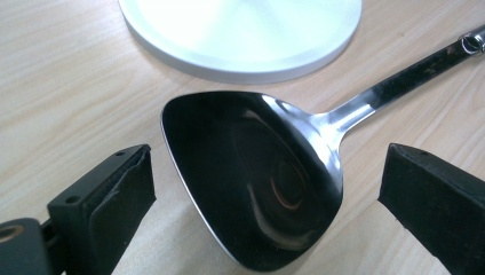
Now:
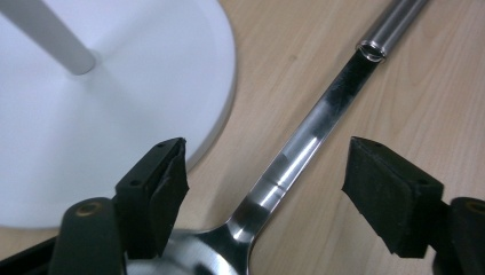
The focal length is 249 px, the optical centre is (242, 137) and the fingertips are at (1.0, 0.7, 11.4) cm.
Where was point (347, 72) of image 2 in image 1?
[446, 52]
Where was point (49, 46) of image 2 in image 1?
out of view
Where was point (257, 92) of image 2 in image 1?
[367, 46]
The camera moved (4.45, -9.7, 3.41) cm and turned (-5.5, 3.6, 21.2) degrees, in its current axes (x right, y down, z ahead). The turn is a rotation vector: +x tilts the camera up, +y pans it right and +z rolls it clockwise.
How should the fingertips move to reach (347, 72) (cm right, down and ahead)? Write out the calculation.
Same point in image 1: (446, 52)
Lens distortion: small
Corrected for the turn = (446, 52) rotated by (5.5, -3.6, -21.2) degrees = (383, -38)
Parallax in y = -38 - 72 = -110 px
Pixels from centre = -38 - 137 = -175 px
Depth = (focal length * move down - pixels from centre * move ahead) / parallax = (249 * (-9.7) - (-175) * 3.41) / (-110) = (-2415.3 - (-596.75)) / (-110) = -1818.55 / (-110) = 16.5 cm
Right of the camera = (x - centre x) * depth / focal length = (347 - 242) * 16.5 / 249 = 7.0 cm
Down from the camera = (y - centre y) * depth / focal length = (72 - 137) * 16.5 / 249 = -4.3 cm
Offset = (right, down, depth) - fingertips = (7.0, -4.3, 16.5) - (1.0, 0.7, 11.4) = (6.0, -5.0, 5.1) cm
Would the fingertips close on that exact spot? no
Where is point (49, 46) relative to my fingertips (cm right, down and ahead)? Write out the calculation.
Same point in image 1: out of view, so can't triangulate
Estimated depth ≈ 14.2 cm
Right of the camera = (x - centre x) * depth / focal length = (49 - 242) * 14.2 / 249 = -11.0 cm
Down from the camera = (y - centre y) * depth / focal length = (46 - 137) * 14.2 / 249 = -5.2 cm
Offset = (right, down, depth) - fingertips = (-11.0, -5.2, 14.2) - (1.0, 0.7, 11.4) = (-12.0, -5.9, 2.8) cm
Would the fingertips close on that exact spot? no
